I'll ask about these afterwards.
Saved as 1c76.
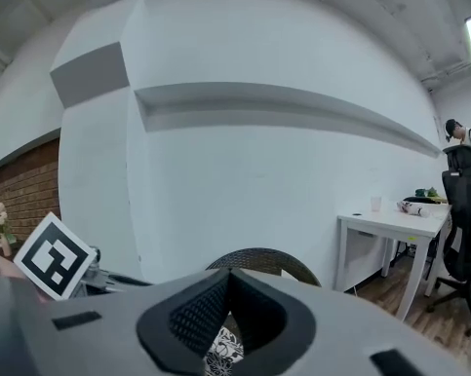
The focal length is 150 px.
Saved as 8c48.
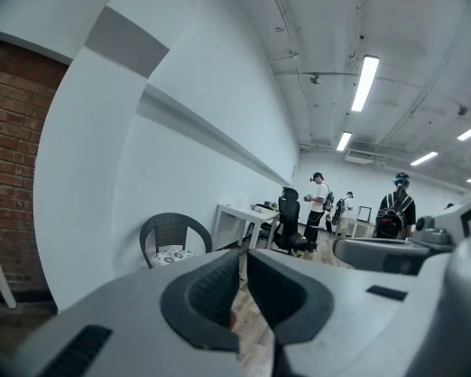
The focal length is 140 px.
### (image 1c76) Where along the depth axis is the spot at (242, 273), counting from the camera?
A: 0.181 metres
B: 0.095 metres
B: 0.095 metres

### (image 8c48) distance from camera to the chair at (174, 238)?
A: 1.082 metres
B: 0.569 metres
A: 1.082 metres

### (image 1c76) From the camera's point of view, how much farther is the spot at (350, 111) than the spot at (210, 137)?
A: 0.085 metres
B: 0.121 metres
B: 0.121 metres

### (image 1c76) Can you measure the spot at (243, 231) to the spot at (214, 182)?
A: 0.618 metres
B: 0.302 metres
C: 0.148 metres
B: 0.302 metres

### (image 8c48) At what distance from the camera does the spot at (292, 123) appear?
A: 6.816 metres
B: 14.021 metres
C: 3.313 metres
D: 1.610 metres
C: 3.313 metres

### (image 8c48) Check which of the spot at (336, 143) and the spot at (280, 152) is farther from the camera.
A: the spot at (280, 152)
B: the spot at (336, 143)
B: the spot at (336, 143)

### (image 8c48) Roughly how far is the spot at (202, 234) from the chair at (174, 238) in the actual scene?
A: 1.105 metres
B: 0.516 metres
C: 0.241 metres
C: 0.241 metres

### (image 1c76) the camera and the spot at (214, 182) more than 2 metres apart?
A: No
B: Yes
A: No

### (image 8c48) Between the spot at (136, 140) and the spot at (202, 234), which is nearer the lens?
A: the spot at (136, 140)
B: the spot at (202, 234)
A: the spot at (136, 140)

